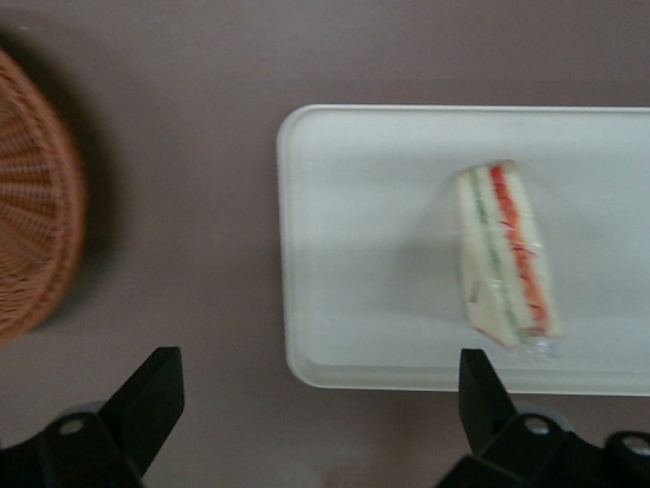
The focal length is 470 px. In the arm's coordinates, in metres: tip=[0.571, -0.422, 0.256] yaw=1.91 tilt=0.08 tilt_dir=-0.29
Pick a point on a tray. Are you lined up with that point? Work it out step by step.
Tray: at (357, 234)
Where the gripper would land: (358, 195)
Error right in the picture ≈ -0.002 m
Error up in the picture ≈ -0.036 m
Picture right, in the arm's axes = (cos(yaw), sin(yaw)) = (cos(1.91), sin(1.91)) = (-0.333, 0.943)
Picture up, in the arm's axes = (-sin(yaw), cos(yaw)) = (-0.943, -0.333)
Move = error right · picture right + error up · picture up = -0.002 · (-0.333, 0.943) + (-0.036) · (-0.943, -0.333) = (0.035, 0.010) m
Target = tip + move = (0.571, -0.422) + (0.035, 0.010) = (0.606, -0.412) m
Length of the move = √(0.035² + 0.010²) = 0.036 m
Lined up (within 0.02 m)? 0.036 ≥ 0.02, so no
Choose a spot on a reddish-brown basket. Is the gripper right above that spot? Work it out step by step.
Reddish-brown basket: at (17, 221)
Where the gripper would land: (358, 195)
Error right in the picture ≈ -0.304 m
Error up in the picture ≈ -0.019 m
Picture right, in the arm's axes = (cos(yaw), sin(yaw)) = (cos(1.91), sin(1.91)) = (-0.333, 0.943)
Picture up, in the arm's axes = (-sin(yaw), cos(yaw)) = (-0.943, -0.333)
Move = error right · picture right + error up · picture up = -0.304 · (-0.333, 0.943) + (-0.019) · (-0.943, -0.333) = (0.119, -0.280) m
Target = tip + move = (0.571, -0.422) + (0.119, -0.280) = (0.690, -0.702) m
Length of the move = √(0.119² + (-0.280)²) = 0.304 m
Lined up (within 0.02 m)? 0.304 ≥ 0.02, so no
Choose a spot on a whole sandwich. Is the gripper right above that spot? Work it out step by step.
Whole sandwich: at (508, 257)
Where the gripper would land: (358, 195)
Error right in the picture ≈ 0.112 m
Error up in the picture ≈ -0.031 m
Picture right, in the arm's axes = (cos(yaw), sin(yaw)) = (cos(1.91), sin(1.91)) = (-0.333, 0.943)
Picture up, in the arm's axes = (-sin(yaw), cos(yaw)) = (-0.943, -0.333)
Move = error right · picture right + error up · picture up = 0.112 · (-0.333, 0.943) + (-0.031) · (-0.943, -0.333) = (-0.008, 0.116) m
Target = tip + move = (0.571, -0.422) + (-0.008, 0.116) = (0.563, -0.306) m
Length of the move = √((-0.008)² + 0.116²) = 0.116 m
Lined up (within 0.02 m)? 0.116 ≥ 0.02, so no
